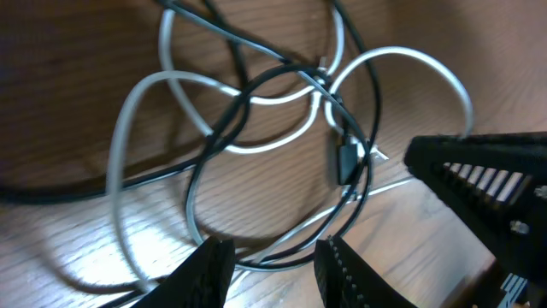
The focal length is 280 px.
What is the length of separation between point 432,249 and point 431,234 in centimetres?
1.8

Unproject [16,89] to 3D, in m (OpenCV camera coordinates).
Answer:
(-0.098, -0.025, 0.104)

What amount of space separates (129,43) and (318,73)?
4.19 inches

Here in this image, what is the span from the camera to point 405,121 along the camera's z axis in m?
0.24

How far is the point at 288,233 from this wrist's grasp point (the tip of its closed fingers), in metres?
0.09

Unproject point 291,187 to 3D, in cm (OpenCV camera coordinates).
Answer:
(1.1, 2.1, 18.1)

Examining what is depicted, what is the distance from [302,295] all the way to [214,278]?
15.4 cm

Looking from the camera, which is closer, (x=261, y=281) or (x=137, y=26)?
(x=137, y=26)

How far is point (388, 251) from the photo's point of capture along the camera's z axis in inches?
9.81

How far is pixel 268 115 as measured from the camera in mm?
166

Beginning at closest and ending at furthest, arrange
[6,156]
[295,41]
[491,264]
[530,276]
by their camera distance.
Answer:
[6,156]
[530,276]
[295,41]
[491,264]

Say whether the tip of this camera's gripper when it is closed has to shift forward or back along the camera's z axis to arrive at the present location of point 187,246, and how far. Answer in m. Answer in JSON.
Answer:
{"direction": "forward", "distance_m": 0.052}

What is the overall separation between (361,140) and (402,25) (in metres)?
0.11

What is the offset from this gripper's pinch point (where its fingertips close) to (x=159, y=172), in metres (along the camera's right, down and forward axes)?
(-0.055, -0.025, 0.039)

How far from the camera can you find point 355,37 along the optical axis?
195 mm

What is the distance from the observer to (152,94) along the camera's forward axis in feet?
0.43

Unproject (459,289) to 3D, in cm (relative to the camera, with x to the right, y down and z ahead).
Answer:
(22.9, 16.8, 34.3)

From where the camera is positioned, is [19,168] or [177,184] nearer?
[19,168]

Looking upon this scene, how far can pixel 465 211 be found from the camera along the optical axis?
0.15m

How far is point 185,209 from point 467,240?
0.35 metres

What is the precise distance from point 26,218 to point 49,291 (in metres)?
0.03

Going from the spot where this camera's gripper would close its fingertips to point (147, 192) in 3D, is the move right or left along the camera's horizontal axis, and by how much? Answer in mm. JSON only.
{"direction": "left", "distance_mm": 61}

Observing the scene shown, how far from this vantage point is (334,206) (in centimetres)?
20.5

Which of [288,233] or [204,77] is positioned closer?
[204,77]

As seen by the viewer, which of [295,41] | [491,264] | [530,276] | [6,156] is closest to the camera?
[6,156]

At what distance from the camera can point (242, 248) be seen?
0.17m

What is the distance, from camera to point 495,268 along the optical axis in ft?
1.27
